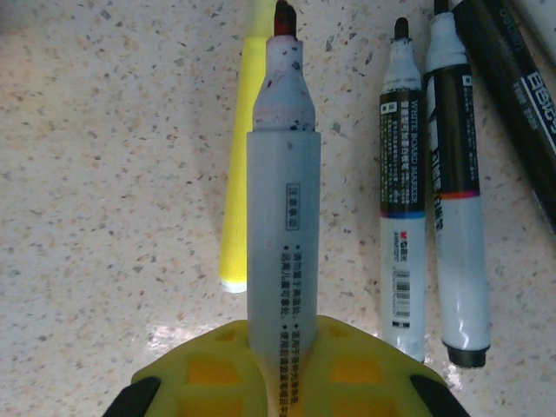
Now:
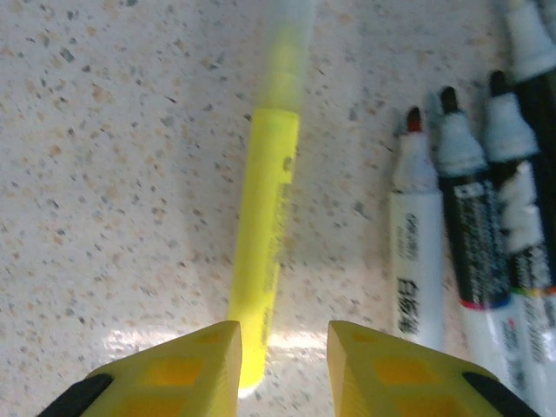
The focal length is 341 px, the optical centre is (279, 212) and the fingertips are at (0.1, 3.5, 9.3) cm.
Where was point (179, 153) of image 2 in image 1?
[188, 87]
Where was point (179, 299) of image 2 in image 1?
[187, 214]
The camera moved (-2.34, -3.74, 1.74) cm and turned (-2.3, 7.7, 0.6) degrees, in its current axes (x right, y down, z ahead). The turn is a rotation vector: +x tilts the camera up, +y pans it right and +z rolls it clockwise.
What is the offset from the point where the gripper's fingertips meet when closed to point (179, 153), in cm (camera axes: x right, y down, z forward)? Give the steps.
In image 1: (188, 87)
Lens distortion: small
With the camera's turn undone = (188, 87) rotated by (2.3, -7.7, -0.6) degrees = (133, 66)
Parallax in y = 66 − 153 = -87 px
Pixels from centre = 66 − 212 = -146 px
Depth = (focal length × move down − pixels from centre × move ahead) ÷ parallax = (341 × (-3.74) − (-146) × 1.74) ÷ (-87) = (-1275.34 − (-254.04)) ÷ (-87) = -1021.3 ÷ (-87) = 11.7 cm
Right of the camera = (x − centre x) × depth ÷ focal length = (179 − 279) × 11.7 ÷ 341 = -3.4 cm
Down from the camera = (y − centre y) × depth ÷ focal length = (153 − 212) × 11.7 ÷ 341 = -2.0 cm
Offset = (right, down, depth) − fingertips = (-3.4, -2.0, 11.7) − (0.1, 3.5, 9.3) = (-3.5, -5.5, 2.4) cm
Between the fingers? no
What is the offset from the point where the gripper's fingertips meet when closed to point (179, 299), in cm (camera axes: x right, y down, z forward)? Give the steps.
In image 1: (187, 214)
Lens distortion: small
With the camera's turn undone = (187, 214) rotated by (2.3, -7.7, -0.6) degrees = (136, 201)
Parallax in y = 201 − 299 = -98 px
Pixels from centre = 201 − 212 = -11 px
Depth = (focal length × move down − pixels from centre × move ahead) ÷ parallax = (341 × (-3.74) − (-11) × 1.74) ÷ (-98) = (-1275.34 − (-19.14)) ÷ (-98) = -1256.2 ÷ (-98) = 12.8 cm
Right of the camera = (x − centre x) × depth ÷ focal length = (179 − 279) × 12.8 ÷ 341 = -3.8 cm
Down from the camera = (y − centre y) × depth ÷ focal length = (299 − 212) × 12.8 ÷ 341 = 3.3 cm
Offset = (right, down, depth) − fingertips = (-3.8, 3.3, 12.8) − (0.1, 3.5, 9.3) = (-3.9, -0.2, 3.5) cm
Between the fingers? no
